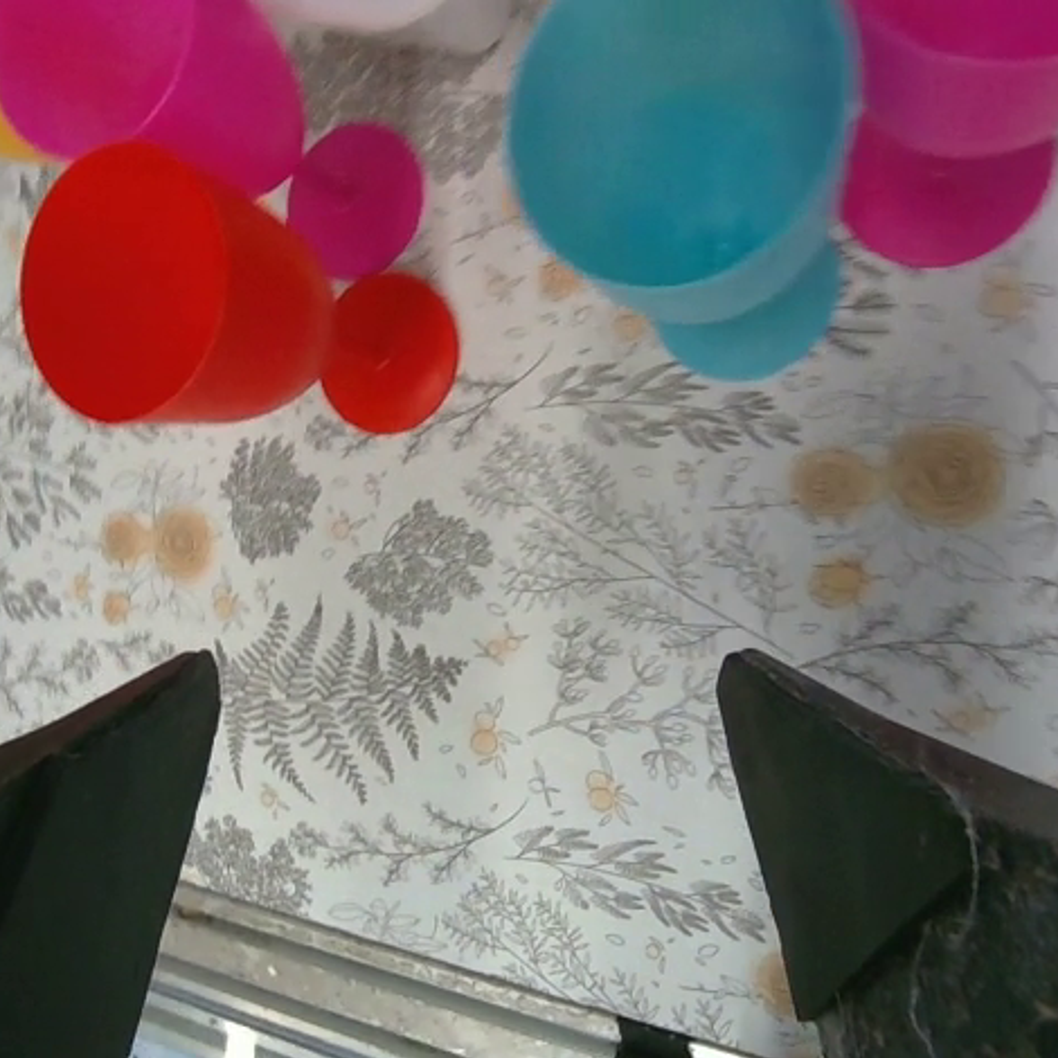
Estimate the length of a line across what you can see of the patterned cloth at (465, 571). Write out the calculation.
Actual size ≈ 41.6 cm
Endpoints: (465, 61), (465, 964)
Size in the image = 964 - 61 = 903 px
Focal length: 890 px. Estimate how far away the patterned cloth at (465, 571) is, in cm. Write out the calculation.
Distance = focal length * actual size / size in the image = 890 * 41.6 / 903 = 41.0 cm
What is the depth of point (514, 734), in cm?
39.7
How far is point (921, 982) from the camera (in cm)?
8.3
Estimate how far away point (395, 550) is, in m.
0.417
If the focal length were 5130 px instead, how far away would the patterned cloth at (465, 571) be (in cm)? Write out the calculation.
Distance = focal length * actual size / size in the image = 5130 * 41.6 / 903 = 236.3 cm
